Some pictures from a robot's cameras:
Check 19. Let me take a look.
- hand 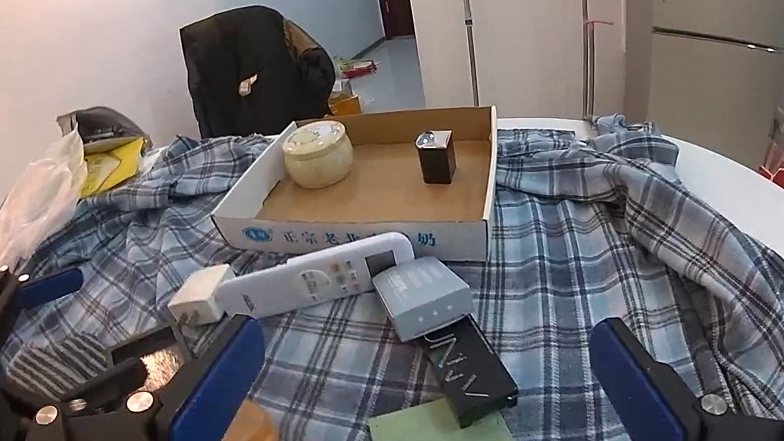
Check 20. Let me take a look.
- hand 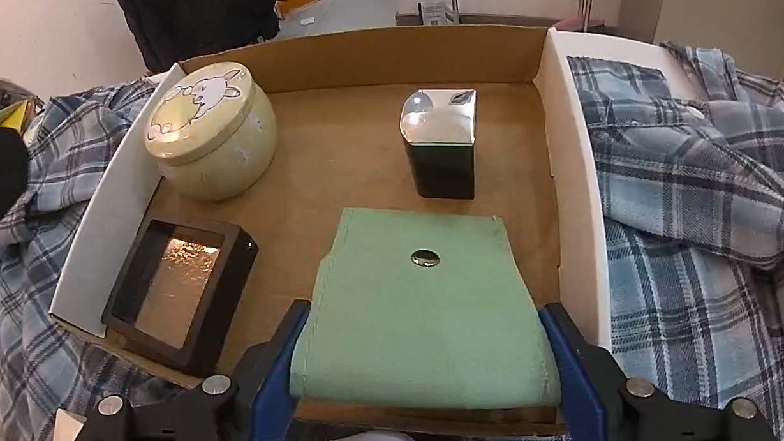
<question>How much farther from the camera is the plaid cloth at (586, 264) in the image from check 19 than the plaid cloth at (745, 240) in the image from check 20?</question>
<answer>5.4 in</answer>
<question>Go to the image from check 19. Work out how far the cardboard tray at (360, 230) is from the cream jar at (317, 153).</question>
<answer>Around 5.0 in</answer>
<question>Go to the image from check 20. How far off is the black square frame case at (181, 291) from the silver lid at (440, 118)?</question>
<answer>Around 5.7 in</answer>
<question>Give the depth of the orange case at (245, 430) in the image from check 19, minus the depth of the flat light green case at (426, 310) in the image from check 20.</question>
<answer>2.3 in</answer>
